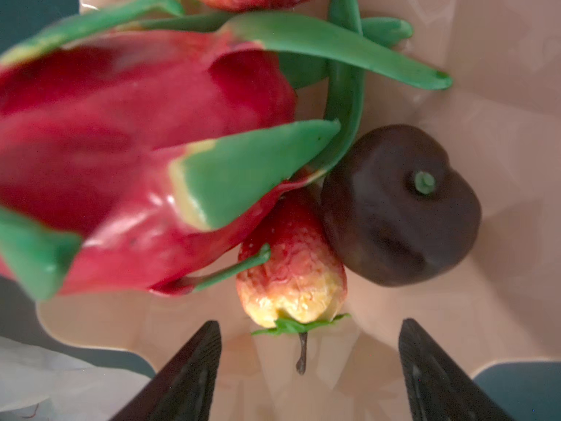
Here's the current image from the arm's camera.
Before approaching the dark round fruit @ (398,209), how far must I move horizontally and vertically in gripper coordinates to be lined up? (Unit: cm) Right: 3 cm and up: 4 cm.
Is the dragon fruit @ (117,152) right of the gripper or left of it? Left.
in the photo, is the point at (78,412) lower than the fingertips Yes.
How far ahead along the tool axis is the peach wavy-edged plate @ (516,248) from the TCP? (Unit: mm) 17 mm.
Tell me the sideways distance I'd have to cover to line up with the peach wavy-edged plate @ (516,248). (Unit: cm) Right: 9 cm.
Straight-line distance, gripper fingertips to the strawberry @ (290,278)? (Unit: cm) 2 cm.
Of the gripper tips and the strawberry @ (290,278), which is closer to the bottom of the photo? The gripper tips.
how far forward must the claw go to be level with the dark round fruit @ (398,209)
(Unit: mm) 15 mm.
